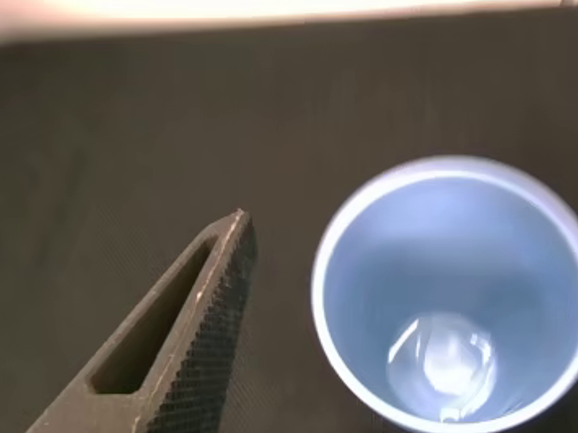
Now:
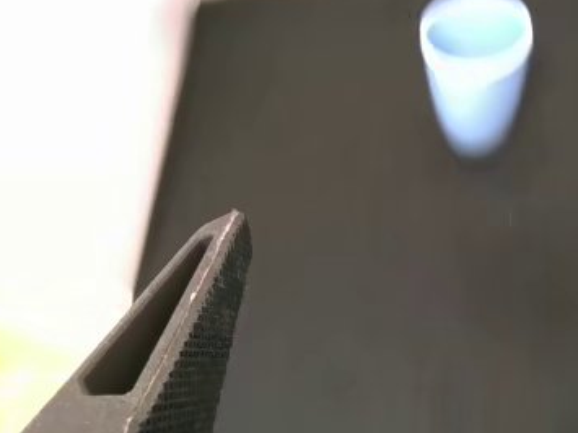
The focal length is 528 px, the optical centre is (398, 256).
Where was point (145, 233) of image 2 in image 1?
out of view
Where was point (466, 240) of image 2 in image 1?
out of view
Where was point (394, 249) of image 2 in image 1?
out of view
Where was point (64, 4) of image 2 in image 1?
out of view
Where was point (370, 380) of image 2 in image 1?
out of view
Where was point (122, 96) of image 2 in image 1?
out of view
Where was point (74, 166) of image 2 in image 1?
out of view
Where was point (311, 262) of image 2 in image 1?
out of view
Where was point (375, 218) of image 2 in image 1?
out of view
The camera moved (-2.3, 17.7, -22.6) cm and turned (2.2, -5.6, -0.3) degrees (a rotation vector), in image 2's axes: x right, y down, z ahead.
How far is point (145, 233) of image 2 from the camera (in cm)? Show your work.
In image 1: out of view, so can't triangulate
Estimated depth ~ 46.2 cm
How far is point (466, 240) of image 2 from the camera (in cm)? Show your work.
In image 1: out of view, so can't triangulate
Estimated depth ~ 41.1 cm
